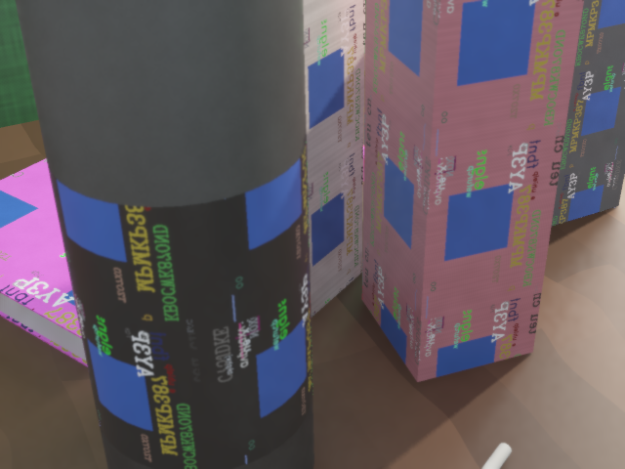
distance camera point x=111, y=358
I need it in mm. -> approx. 318 mm
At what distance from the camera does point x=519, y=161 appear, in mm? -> approx. 387 mm
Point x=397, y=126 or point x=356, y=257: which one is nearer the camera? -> point x=397, y=126
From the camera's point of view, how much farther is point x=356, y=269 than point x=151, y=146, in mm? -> approx. 242 mm
